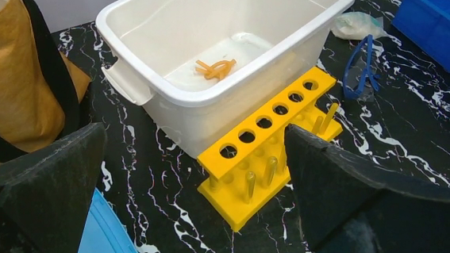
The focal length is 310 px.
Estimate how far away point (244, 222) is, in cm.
40.1
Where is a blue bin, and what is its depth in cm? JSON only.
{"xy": [422, 17], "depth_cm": 57.2}
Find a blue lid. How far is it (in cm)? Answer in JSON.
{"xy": [106, 251], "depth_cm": 38.3}
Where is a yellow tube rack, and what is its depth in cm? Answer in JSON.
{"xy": [258, 160], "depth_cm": 44.8}
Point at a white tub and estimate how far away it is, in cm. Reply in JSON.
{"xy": [255, 5], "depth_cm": 59.9}
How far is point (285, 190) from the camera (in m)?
0.431
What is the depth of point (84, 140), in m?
0.122
